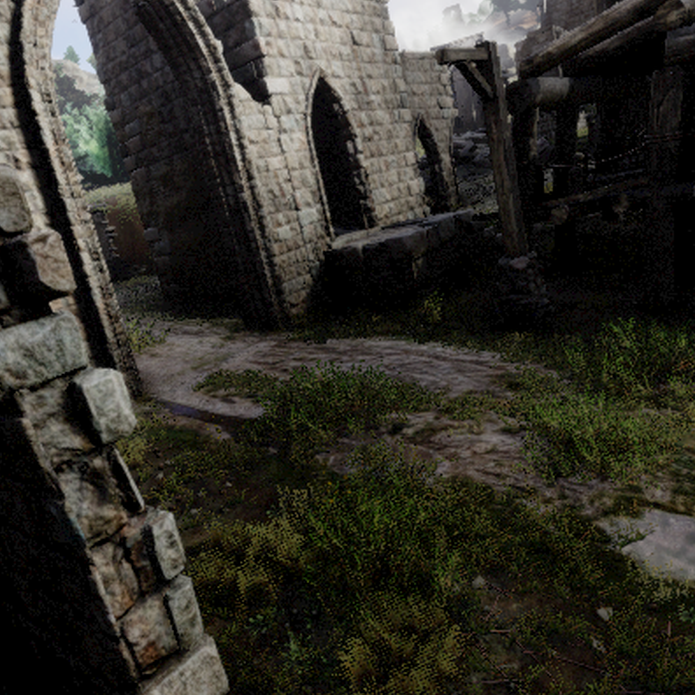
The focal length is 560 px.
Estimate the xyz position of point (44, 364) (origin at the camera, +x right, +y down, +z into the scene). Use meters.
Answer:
(-1.60, 0.08, 2.82)

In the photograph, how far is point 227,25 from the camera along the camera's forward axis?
11812 millimetres

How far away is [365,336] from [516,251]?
9.93 ft

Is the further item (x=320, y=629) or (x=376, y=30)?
(x=376, y=30)

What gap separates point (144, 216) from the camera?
15694 mm

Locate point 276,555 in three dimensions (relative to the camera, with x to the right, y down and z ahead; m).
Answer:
(-0.67, 1.86, 5.18)

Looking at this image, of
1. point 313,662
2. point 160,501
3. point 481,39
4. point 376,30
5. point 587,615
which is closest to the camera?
point 313,662

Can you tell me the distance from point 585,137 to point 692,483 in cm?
3286

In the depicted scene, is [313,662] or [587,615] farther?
[587,615]

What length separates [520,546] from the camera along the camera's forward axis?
16.5ft

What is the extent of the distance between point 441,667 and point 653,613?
1595mm

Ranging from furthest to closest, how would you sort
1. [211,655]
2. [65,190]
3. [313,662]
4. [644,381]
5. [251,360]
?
1. [251,360]
2. [65,190]
3. [644,381]
4. [313,662]
5. [211,655]

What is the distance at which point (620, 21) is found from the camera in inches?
364

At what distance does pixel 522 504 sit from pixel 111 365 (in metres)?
6.35

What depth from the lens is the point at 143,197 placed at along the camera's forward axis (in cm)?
1540

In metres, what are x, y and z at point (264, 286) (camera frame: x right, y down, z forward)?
(-1.79, -1.30, 11.58)

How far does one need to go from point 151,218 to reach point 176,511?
11697 mm

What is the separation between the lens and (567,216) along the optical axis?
10.2 meters

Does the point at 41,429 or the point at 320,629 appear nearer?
the point at 41,429

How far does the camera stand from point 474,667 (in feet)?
13.2

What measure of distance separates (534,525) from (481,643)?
4.29 ft

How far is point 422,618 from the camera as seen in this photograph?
14.2ft

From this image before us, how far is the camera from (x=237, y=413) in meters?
7.99
